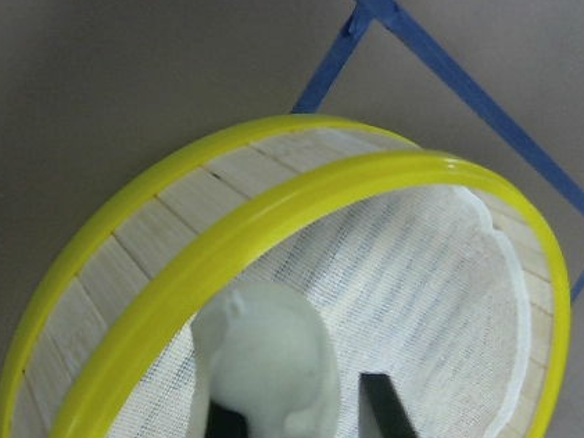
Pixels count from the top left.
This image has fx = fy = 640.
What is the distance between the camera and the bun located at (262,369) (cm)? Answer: about 15.1 centimeters
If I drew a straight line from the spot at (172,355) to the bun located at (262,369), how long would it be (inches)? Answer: about 2.8 inches
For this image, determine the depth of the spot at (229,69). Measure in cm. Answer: about 21.6 centimeters
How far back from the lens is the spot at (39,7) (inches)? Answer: about 6.9 inches
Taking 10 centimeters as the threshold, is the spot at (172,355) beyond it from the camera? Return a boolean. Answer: true
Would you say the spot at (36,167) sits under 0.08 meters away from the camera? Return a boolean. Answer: false
